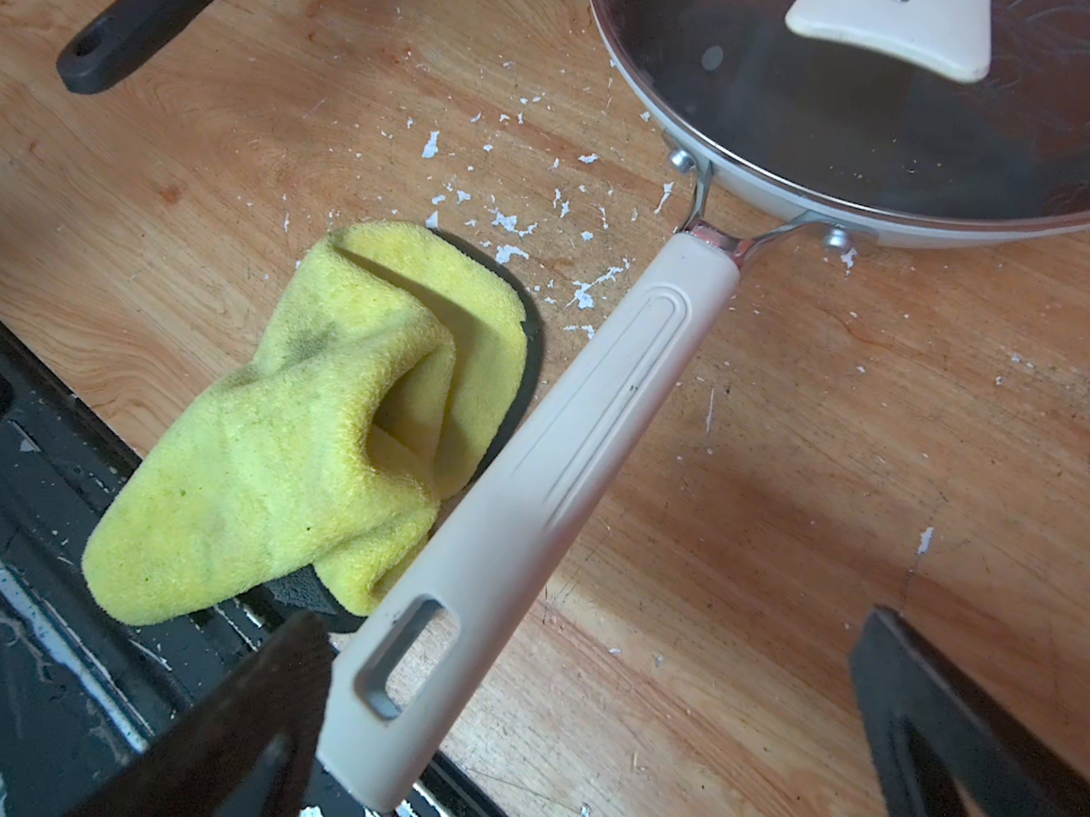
Query: the cream pan handle at column 549, row 459 how wide
A) 3.1 centimetres B) 1.5 centimetres
Result: A) 3.1 centimetres
Query: From the camera, how far is the cream pan handle at column 549, row 459?
A) 8.5 centimetres B) 28.5 centimetres C) 15.5 centimetres D) 52.4 centimetres
Result: C) 15.5 centimetres
Query: How much distance separates the camera from the fluffy yellow cloth at column 312, row 433?
A) 37.8 centimetres B) 21.7 centimetres C) 65.9 centimetres
Result: B) 21.7 centimetres
